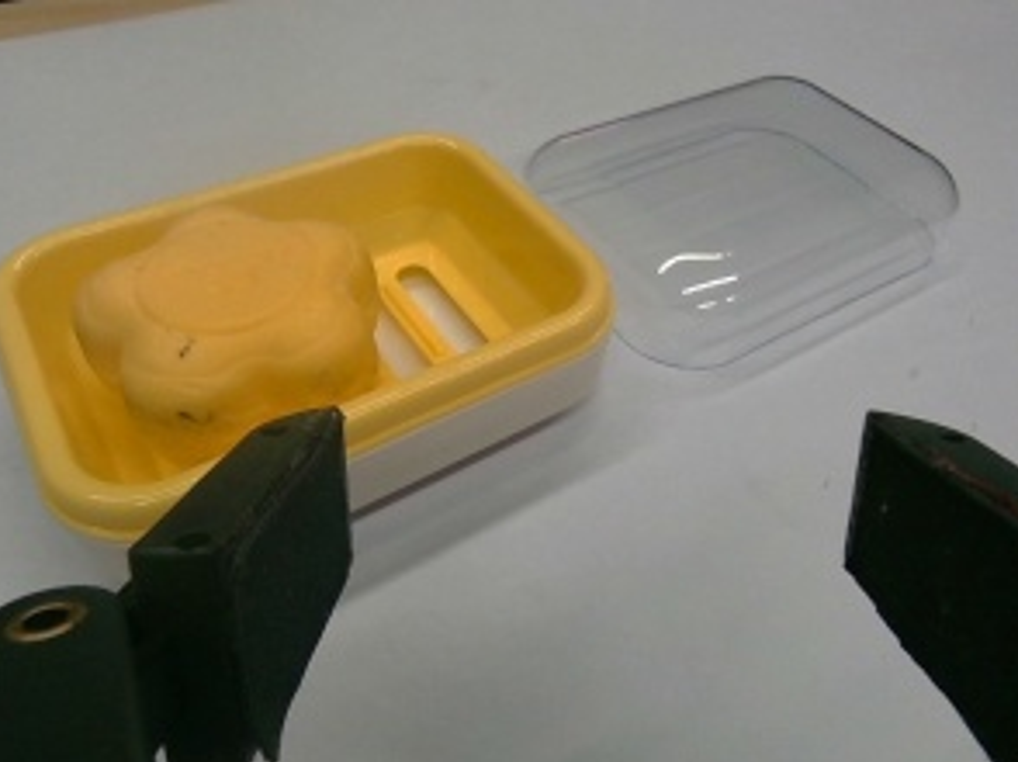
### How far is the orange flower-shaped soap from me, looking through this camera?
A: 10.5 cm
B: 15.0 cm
B: 15.0 cm

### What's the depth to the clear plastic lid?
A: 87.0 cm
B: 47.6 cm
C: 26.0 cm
C: 26.0 cm

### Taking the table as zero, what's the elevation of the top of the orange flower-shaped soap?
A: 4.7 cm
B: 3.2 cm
A: 4.7 cm

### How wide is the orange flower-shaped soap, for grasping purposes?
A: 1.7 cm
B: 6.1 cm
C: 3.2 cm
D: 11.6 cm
B: 6.1 cm

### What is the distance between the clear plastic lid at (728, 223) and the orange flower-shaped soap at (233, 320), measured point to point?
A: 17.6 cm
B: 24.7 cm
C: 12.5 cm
A: 17.6 cm

